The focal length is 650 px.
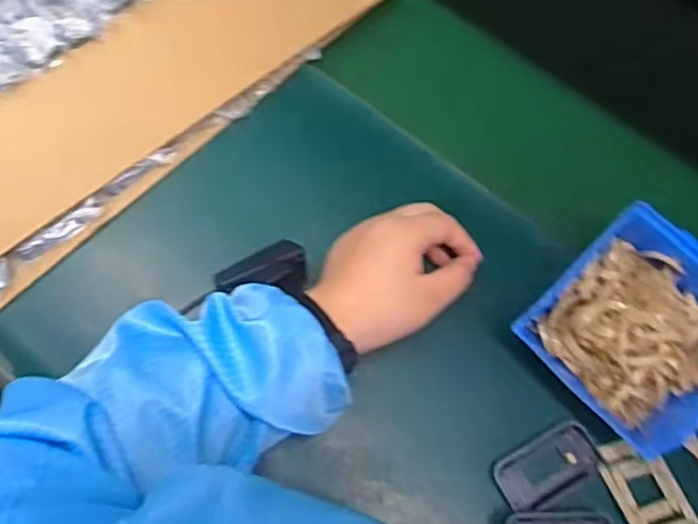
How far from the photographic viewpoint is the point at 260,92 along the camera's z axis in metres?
0.544

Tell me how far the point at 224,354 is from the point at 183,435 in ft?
0.179

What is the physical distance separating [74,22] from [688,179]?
1.781ft

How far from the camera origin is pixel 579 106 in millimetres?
599

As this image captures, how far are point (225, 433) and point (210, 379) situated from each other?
35 mm

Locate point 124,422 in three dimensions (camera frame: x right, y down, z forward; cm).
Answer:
(-13.6, 9.7, 38.4)

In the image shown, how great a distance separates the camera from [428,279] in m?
0.463

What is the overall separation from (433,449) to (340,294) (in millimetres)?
131

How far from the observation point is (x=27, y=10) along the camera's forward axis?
0.518 meters

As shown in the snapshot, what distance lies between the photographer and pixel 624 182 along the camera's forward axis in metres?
0.600

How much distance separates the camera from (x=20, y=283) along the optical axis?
47.8cm

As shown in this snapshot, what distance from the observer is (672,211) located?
0.592 m

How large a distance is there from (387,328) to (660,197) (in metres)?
0.289

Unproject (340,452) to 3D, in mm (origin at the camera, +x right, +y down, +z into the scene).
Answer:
(-9, 137, 484)

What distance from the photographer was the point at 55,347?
1.567 feet

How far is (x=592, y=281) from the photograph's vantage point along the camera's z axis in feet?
1.648

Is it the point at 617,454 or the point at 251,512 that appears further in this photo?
the point at 617,454

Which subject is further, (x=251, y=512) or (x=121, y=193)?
(x=121, y=193)

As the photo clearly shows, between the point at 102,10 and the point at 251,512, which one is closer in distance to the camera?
the point at 251,512

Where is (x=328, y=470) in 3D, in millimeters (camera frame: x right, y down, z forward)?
(-17, 148, 479)

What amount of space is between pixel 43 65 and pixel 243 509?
41.4 cm
